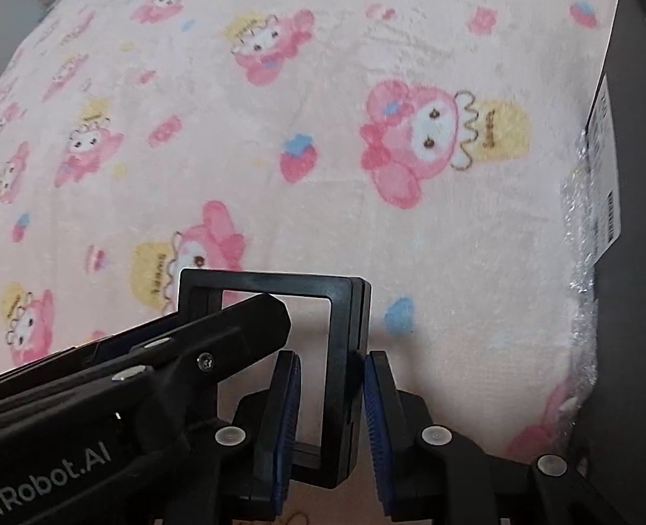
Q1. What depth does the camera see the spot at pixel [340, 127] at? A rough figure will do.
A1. 229mm

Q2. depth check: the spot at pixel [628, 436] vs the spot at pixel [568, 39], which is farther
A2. the spot at pixel [568, 39]

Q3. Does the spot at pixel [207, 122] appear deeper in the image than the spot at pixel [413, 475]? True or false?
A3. true

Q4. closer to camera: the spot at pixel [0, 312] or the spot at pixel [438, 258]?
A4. the spot at pixel [438, 258]

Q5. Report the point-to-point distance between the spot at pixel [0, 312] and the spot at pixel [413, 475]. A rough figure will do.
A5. 390mm

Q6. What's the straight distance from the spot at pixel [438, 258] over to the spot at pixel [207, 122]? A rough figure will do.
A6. 195mm

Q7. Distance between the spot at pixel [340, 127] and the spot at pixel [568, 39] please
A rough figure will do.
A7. 183mm

